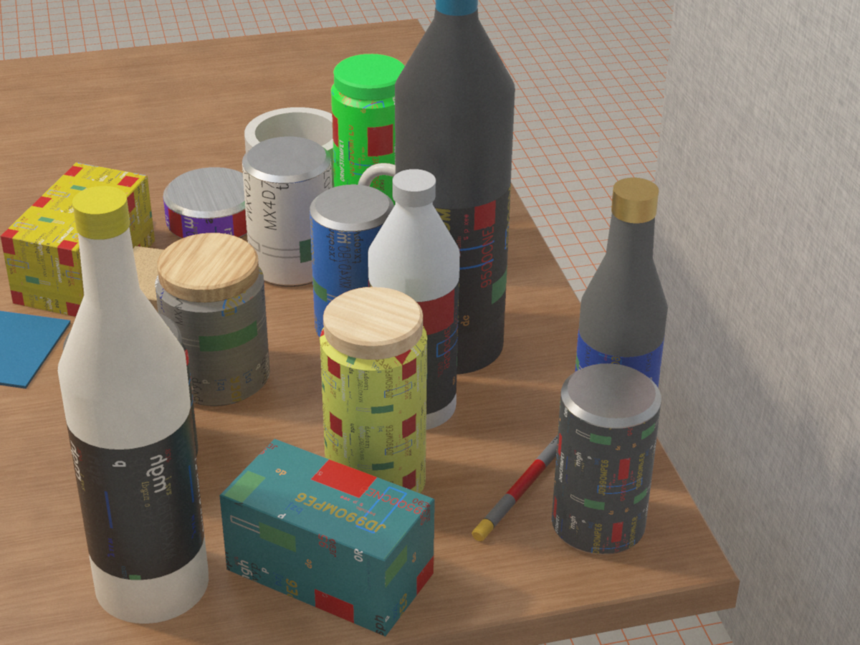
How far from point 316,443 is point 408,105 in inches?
10.29

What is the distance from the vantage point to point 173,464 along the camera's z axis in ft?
3.093

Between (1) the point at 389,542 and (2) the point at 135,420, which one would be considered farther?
(1) the point at 389,542

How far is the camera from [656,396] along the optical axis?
100.9cm

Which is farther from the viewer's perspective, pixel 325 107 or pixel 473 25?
pixel 325 107

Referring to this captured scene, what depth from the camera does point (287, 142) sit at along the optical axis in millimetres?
1300

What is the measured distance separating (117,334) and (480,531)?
31.1 centimetres

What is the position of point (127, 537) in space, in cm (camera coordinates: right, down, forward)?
(-18.9, 13.5, 96.1)

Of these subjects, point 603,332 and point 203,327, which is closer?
point 603,332

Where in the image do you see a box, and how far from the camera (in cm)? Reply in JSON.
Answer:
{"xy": [55, 239], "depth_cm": 125.2}

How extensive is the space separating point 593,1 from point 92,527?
275.0 centimetres

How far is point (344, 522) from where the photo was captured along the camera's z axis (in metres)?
0.984

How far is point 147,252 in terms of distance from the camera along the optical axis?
1290 millimetres

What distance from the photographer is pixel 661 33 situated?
133.05 inches

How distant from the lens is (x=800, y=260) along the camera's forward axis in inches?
63.31

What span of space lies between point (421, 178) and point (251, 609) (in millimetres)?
317

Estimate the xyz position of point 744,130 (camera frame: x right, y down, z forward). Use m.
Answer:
(0.347, -0.212, 1.699)

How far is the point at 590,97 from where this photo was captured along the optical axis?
313.4 centimetres
